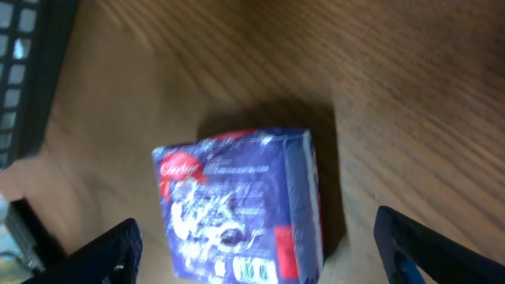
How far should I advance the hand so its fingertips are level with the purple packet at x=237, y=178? I'd say 7.8 centimetres.
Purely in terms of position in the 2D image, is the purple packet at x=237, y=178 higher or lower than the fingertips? The purple packet at x=237, y=178 is higher in the 2D image.
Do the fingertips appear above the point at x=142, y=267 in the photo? Yes.
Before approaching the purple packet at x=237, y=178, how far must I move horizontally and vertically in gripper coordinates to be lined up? Move the gripper 0.9 centimetres left and 2.6 centimetres down.
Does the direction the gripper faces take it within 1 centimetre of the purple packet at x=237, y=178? No.
